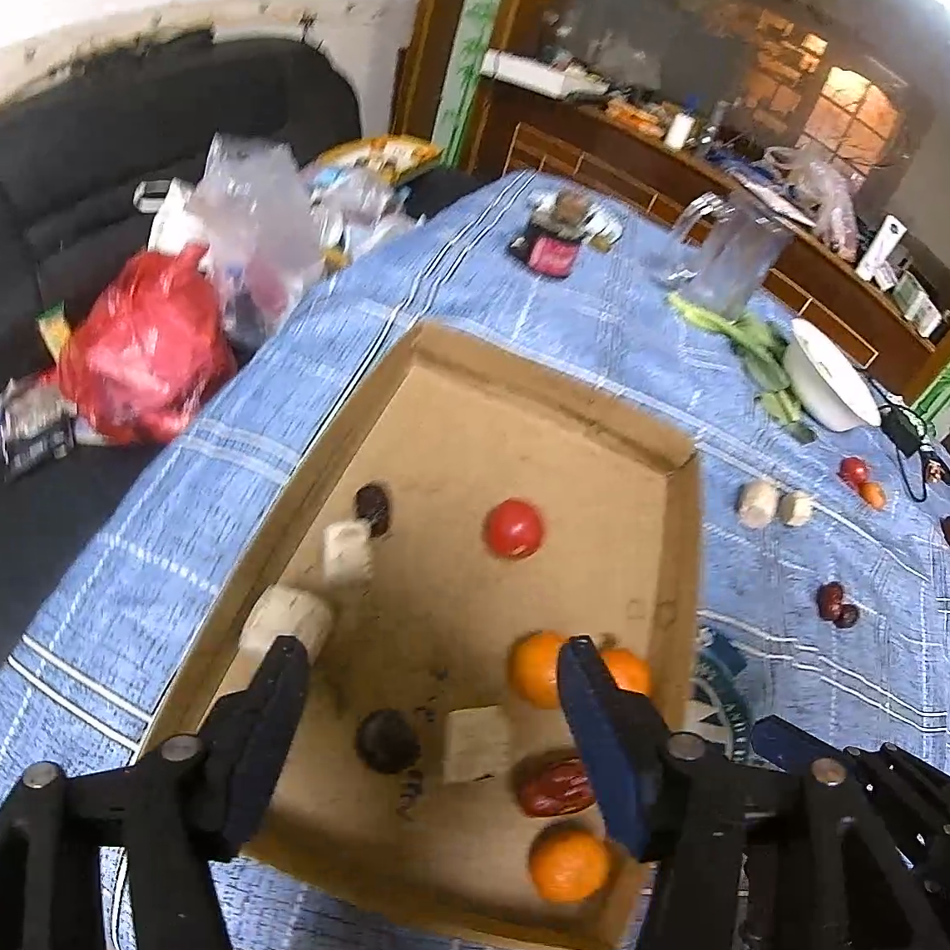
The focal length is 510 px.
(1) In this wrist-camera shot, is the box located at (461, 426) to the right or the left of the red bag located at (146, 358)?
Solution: right
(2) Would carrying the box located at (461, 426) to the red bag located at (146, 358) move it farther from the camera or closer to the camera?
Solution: farther
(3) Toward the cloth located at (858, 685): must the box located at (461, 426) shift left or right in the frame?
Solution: right
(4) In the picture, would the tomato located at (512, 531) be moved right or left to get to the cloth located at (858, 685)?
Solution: right
